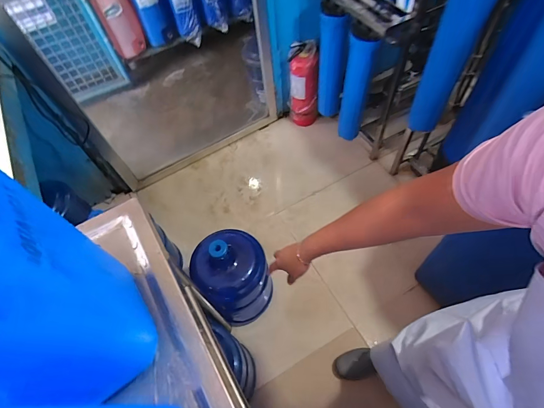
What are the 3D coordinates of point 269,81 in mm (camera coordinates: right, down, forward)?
(-11, -644, 1657)

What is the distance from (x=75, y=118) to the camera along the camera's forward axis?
1.244m

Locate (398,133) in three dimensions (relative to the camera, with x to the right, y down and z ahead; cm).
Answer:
(67.3, -37.2, 167.5)

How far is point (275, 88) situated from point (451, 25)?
38.38 inches

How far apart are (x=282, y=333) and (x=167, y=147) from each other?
1.173m

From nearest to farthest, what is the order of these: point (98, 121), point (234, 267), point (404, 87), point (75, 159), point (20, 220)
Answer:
point (20, 220), point (234, 267), point (75, 159), point (404, 87), point (98, 121)

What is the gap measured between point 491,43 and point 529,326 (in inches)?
61.71

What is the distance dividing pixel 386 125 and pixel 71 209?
1519 millimetres

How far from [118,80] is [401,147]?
5.869 ft

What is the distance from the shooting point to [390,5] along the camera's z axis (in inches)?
44.40

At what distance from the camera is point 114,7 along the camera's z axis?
5.822 ft

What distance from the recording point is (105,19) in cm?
177.4

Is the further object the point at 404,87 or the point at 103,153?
the point at 404,87

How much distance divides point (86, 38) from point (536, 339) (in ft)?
7.479

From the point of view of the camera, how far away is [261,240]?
1.457 m

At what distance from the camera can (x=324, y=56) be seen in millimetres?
1476

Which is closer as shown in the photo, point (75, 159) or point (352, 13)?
point (352, 13)

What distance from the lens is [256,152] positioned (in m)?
1.782

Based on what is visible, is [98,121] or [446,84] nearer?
[446,84]

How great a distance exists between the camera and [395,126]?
1658 millimetres

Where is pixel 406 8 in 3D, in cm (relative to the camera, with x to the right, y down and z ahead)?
(45.5, -65.9, 106.5)

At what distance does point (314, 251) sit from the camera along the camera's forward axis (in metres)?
0.580

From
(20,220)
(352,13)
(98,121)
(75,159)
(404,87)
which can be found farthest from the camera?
(98,121)
